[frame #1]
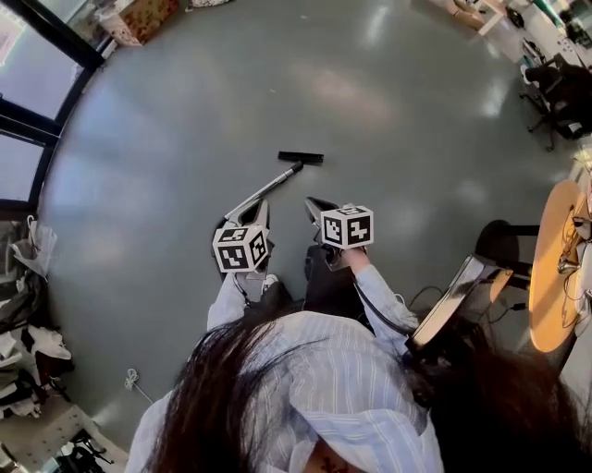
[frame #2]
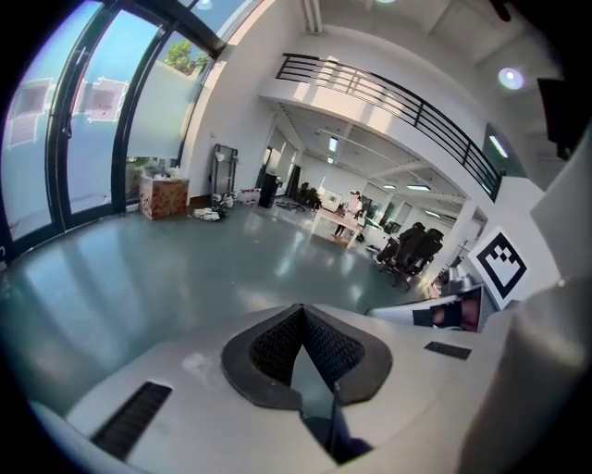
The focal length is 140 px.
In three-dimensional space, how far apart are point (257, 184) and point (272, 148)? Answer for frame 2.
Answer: About 150cm
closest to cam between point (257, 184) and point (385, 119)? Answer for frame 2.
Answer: Point (385, 119)
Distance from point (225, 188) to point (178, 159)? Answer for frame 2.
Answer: About 104cm
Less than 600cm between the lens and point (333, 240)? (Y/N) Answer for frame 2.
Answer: Y
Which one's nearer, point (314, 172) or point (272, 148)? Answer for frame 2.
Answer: Point (272, 148)
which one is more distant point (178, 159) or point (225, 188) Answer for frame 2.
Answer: Point (225, 188)
